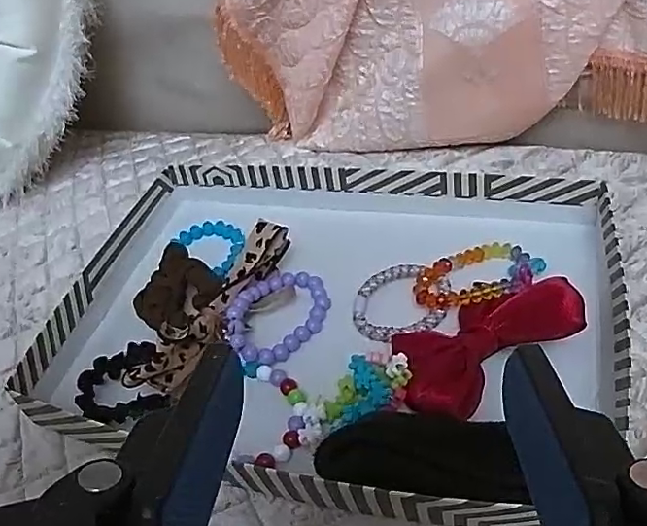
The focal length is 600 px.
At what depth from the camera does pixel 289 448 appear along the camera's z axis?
0.301 m

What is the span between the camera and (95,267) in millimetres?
389

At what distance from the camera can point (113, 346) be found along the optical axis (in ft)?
1.226

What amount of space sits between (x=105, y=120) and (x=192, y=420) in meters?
0.638

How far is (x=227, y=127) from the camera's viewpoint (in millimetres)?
607

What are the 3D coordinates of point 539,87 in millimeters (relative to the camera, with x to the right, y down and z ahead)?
(160, -129, 411)

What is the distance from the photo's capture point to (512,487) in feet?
0.754

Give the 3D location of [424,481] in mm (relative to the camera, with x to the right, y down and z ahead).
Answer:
(41, 93, 238)

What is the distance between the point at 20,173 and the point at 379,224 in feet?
1.155

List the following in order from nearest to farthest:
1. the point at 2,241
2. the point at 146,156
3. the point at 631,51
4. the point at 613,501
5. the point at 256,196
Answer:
the point at 613,501 → the point at 631,51 → the point at 256,196 → the point at 2,241 → the point at 146,156

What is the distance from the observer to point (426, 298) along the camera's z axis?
345 mm

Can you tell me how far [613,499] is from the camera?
73 millimetres

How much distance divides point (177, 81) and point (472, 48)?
0.325m

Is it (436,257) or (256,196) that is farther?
(256,196)

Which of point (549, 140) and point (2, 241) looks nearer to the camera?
point (549, 140)

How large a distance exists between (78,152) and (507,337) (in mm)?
504

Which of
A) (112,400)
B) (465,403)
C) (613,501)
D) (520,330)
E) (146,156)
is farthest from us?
(146,156)

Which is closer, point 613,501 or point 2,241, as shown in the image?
point 613,501

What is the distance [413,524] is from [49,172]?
50.9 centimetres

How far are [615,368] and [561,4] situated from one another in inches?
9.92

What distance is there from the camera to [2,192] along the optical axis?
0.527 meters

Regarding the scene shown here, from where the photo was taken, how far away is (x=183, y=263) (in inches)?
14.64

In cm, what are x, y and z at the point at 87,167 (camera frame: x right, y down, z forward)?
(-24.2, -9.3, 57.5)
